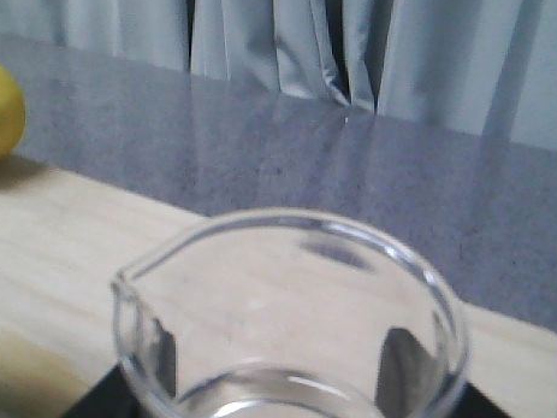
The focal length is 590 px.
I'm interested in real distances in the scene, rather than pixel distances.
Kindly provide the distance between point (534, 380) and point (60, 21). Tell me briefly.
They're about 0.729 m apart.
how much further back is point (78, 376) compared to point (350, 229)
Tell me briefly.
Roughly 0.107 m.
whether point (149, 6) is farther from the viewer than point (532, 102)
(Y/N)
Y
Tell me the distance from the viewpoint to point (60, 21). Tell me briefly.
0.765 m or so.
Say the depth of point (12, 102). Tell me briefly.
Somewhere near 0.323 m.
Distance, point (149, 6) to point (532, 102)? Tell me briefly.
Just about 0.423 m.
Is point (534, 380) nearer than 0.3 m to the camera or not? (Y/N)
Y
